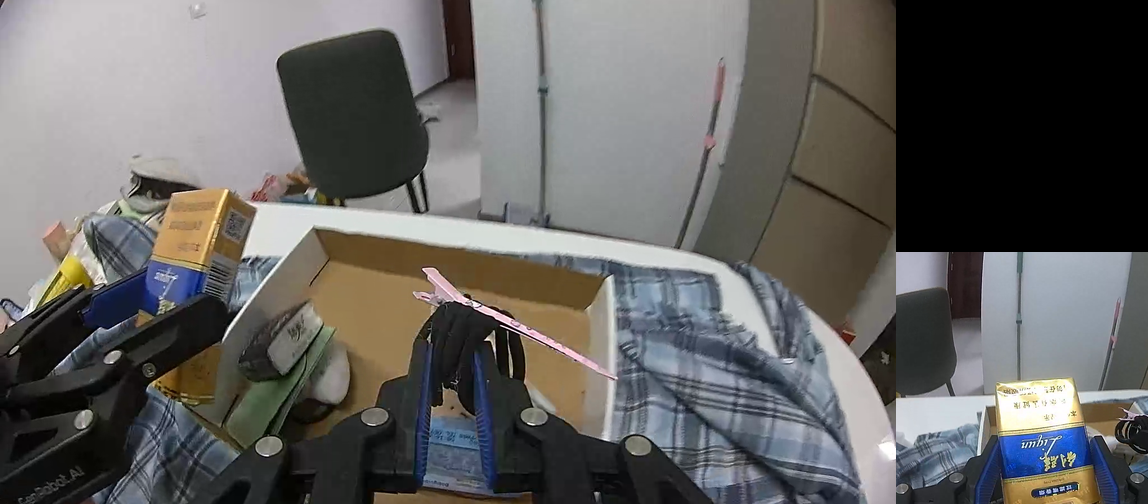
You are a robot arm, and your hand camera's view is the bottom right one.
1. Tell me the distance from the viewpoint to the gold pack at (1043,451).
4.2 inches
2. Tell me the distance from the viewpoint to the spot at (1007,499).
3.7 inches
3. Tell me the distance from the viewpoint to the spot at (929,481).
6.8 inches
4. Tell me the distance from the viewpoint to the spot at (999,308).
47.9 inches
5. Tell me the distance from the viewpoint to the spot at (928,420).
12.0 inches
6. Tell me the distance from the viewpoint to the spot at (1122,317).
47.1 inches
